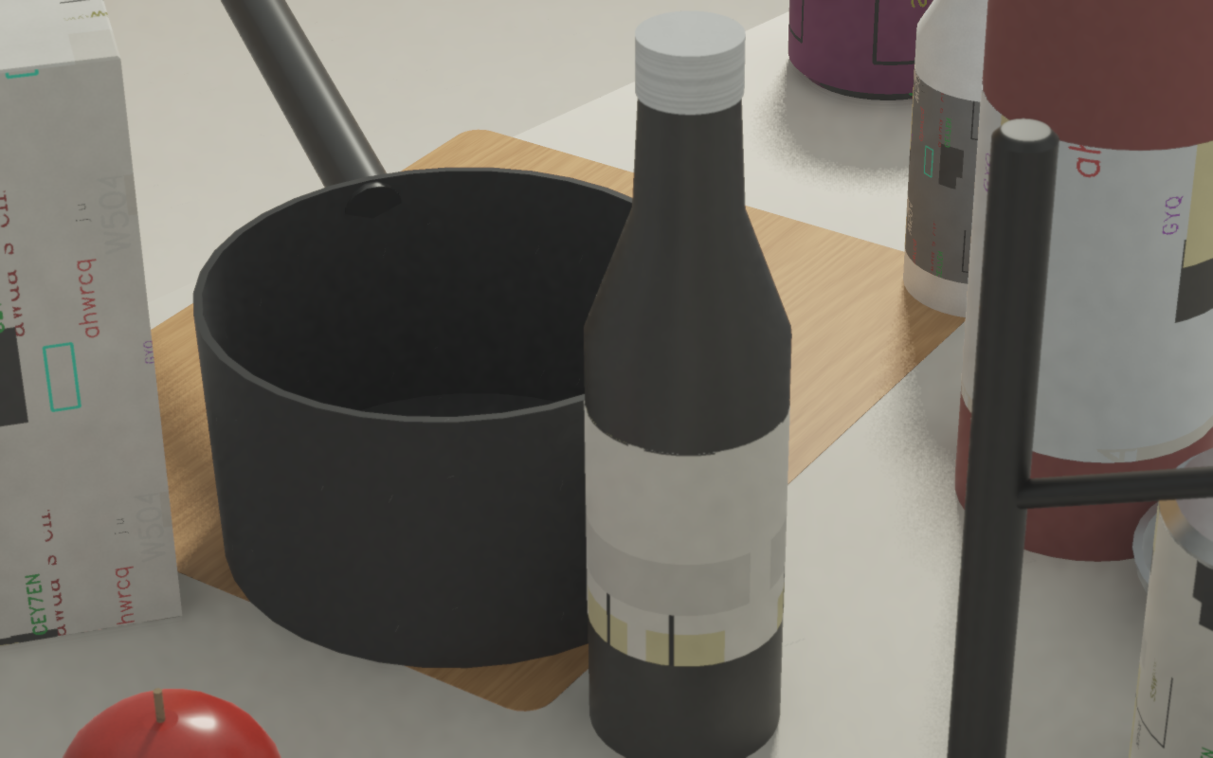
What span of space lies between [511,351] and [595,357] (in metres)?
0.229

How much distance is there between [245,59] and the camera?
108.12 inches

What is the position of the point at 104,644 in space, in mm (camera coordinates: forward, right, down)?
(889, -163, 87)

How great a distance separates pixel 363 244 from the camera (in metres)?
0.972

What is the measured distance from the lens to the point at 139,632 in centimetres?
89.5

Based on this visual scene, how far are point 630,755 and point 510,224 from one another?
0.224 metres

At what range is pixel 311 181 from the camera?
2516mm

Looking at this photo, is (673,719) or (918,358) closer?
(673,719)

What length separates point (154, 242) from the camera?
241.8 cm

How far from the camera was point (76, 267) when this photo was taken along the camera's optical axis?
2.711 feet

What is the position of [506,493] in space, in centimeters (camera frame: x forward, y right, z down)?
(84.1, -3.1, 3.5)

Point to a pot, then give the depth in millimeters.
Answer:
(409, 340), 998 millimeters

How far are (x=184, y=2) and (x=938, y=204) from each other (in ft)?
6.358

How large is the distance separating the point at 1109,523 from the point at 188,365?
35.4cm

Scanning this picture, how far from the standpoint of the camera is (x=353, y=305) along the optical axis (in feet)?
3.219

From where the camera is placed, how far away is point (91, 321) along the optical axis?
0.837m

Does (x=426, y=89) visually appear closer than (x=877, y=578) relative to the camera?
No

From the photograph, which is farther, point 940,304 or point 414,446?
point 940,304
